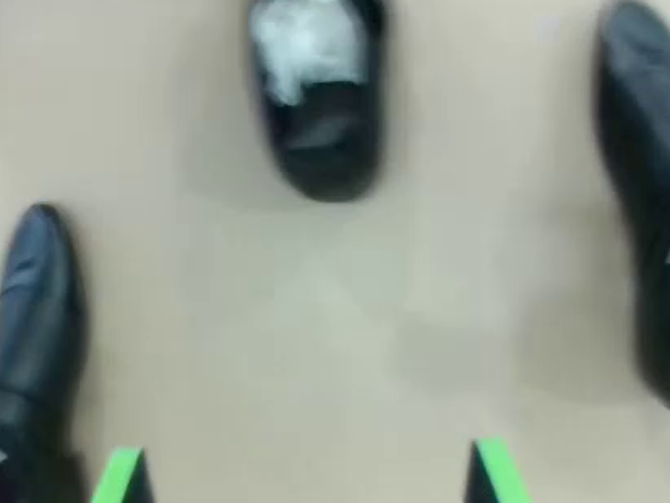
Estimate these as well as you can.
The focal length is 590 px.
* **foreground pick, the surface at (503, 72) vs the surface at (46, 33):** The surface at (503, 72)
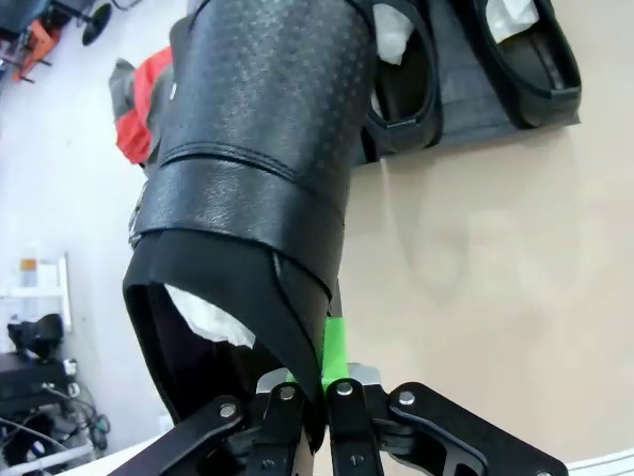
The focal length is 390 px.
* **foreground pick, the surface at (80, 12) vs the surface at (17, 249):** The surface at (80, 12)
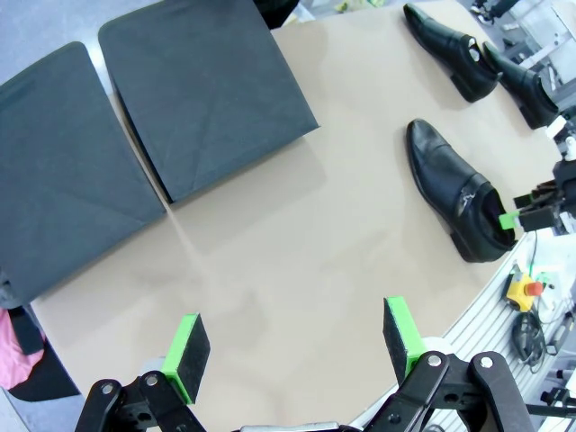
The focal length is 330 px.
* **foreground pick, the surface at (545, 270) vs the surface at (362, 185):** The surface at (362, 185)
